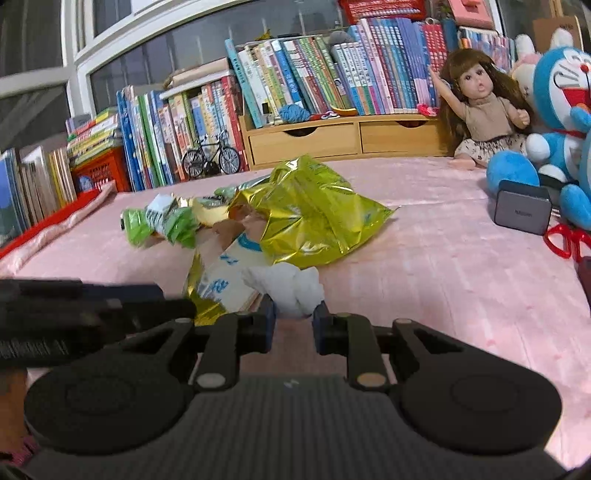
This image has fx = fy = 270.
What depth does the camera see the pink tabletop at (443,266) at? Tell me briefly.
20.0 centimetres.
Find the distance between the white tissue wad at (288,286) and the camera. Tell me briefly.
Looks like 13.8 centimetres.
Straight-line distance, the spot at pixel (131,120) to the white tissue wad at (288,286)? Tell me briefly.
Roughly 72.3 centimetres in a straight line.
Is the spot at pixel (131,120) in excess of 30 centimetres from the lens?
Yes
